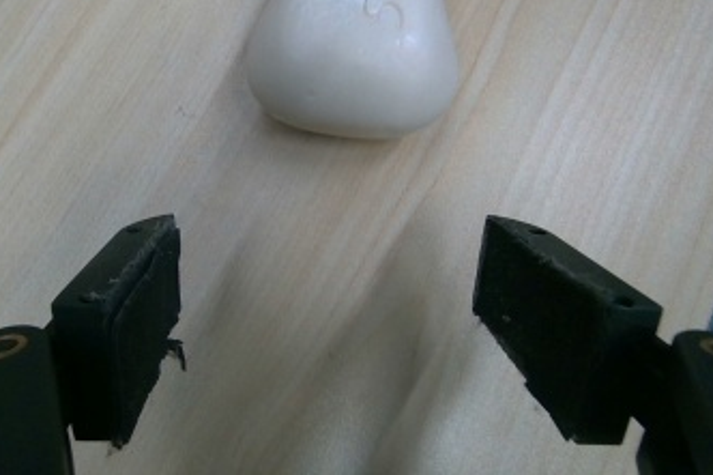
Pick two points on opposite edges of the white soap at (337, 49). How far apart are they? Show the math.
Real size ≈ 5.1 cm
Edge pixels: (245, 49), (454, 49)
Size in pixels = 454 - 245 = 209 px
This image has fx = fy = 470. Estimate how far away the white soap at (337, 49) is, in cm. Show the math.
Depth = focal length * real size / size in pixels = 470 * 5.1 / 209 = 11.5 cm
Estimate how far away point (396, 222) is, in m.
0.13
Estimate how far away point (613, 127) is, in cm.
13.3
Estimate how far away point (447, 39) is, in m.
0.11
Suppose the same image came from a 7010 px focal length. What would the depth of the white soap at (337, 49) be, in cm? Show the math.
Depth = focal length * real size / size in pixels = 7010 * 5.1 / 209 = 171.1 cm
